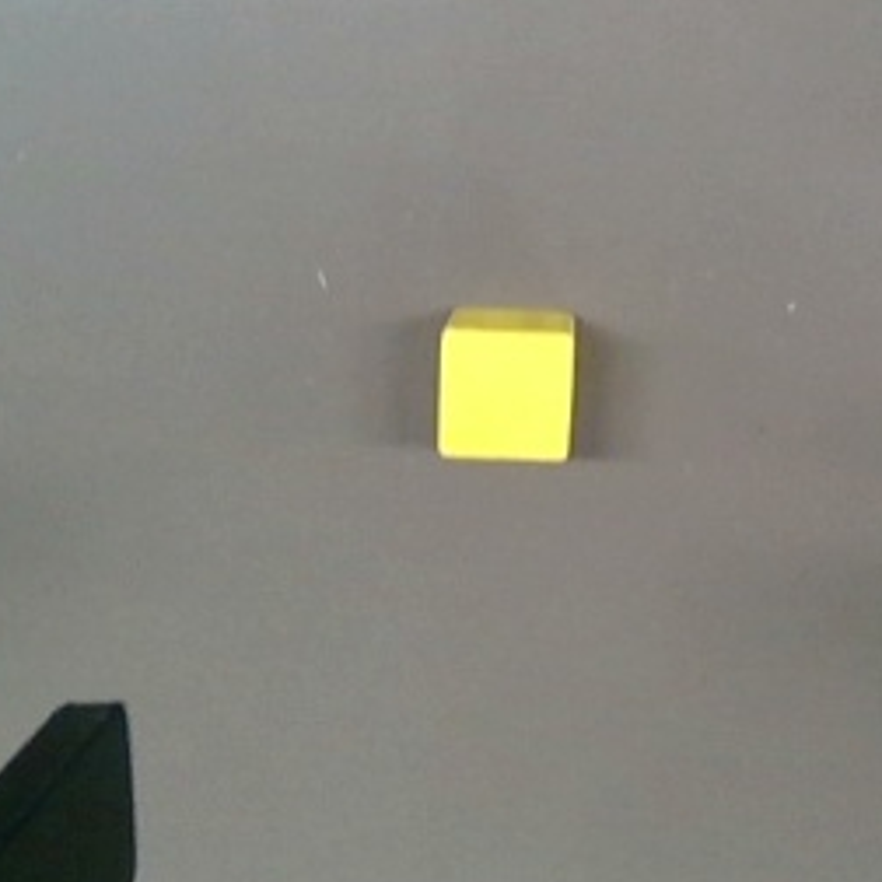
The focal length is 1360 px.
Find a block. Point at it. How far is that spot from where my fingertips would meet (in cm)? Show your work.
Where the fingertips would meet: pixel (542, 747), depth ≈ 16.4 cm
Block: pixel (509, 355), depth ≈ 50.9 cm
Forward = object depth − fingertip depth = 50.9 − 16.4 = 34.5 cm
Right of the fingertips ≈ -3.5 cm
Down from the fingertips ≈ -2.2 cm
Total distance = √(forward² + right² + down²) = √(34.5² + (-3.5)² + (-2.2)²) = 34.7 cm
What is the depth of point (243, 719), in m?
0.581
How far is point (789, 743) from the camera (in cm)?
58.3
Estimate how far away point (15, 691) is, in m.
0.579
